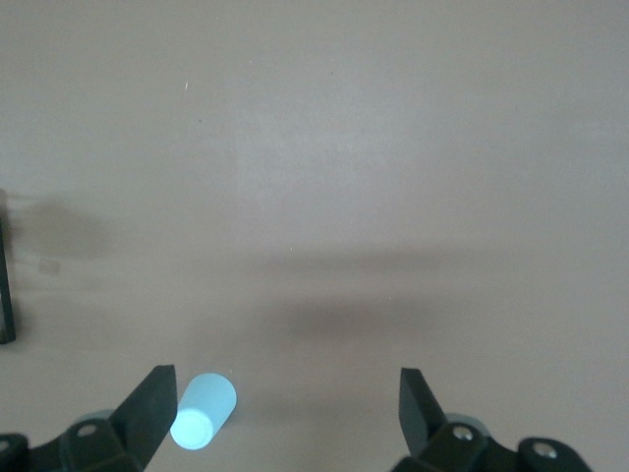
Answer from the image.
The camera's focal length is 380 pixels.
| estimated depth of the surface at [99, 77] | 51.1cm |
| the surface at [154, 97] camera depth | 51.2cm |
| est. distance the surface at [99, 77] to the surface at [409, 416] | 57.3cm |
